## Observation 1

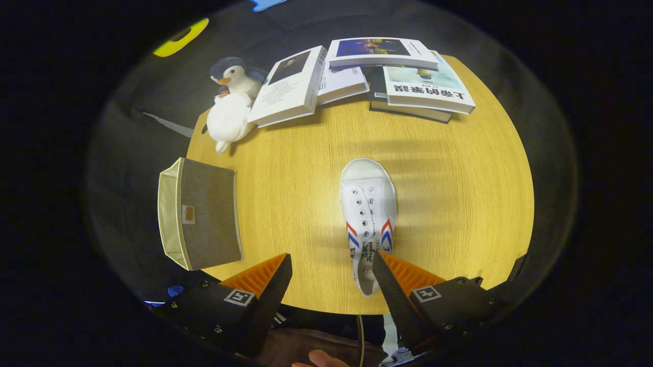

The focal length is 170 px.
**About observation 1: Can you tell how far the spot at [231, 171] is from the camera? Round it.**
38 cm

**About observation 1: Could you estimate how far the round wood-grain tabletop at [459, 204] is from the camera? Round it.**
23 cm

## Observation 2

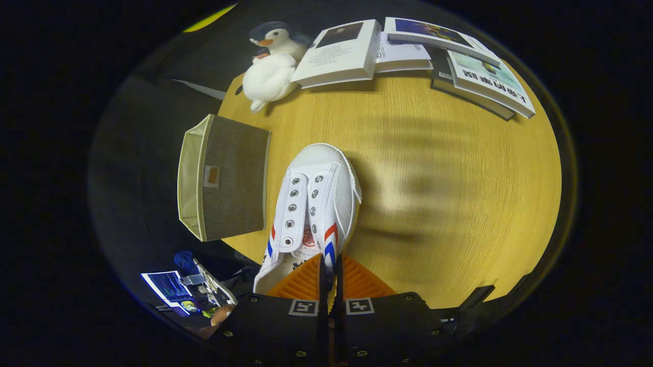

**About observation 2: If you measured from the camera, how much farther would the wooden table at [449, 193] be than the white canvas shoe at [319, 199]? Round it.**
6 cm

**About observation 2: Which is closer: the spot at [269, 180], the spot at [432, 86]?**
the spot at [432, 86]

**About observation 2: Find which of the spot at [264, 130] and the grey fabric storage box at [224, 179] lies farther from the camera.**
the spot at [264, 130]

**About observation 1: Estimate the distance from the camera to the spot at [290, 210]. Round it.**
33 cm

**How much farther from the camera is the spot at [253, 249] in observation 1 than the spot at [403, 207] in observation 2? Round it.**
11 cm

